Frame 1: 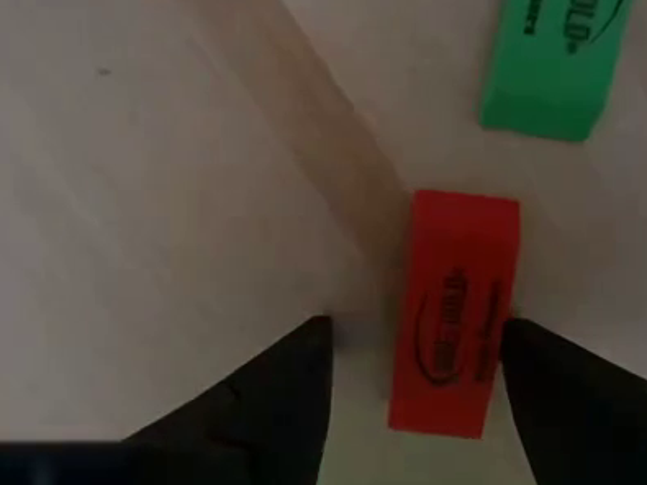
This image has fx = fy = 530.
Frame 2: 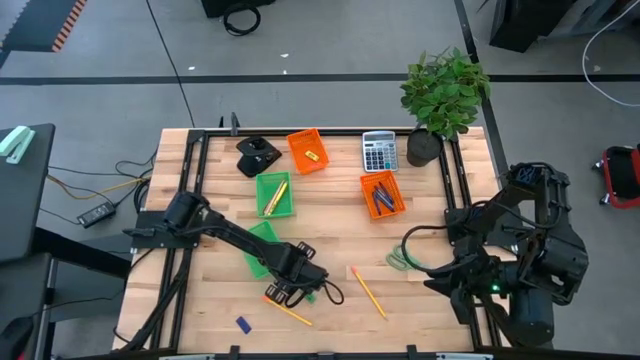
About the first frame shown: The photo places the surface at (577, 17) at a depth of 0.08 metres.
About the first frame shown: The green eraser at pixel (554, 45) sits 0.08 metres from the camera.
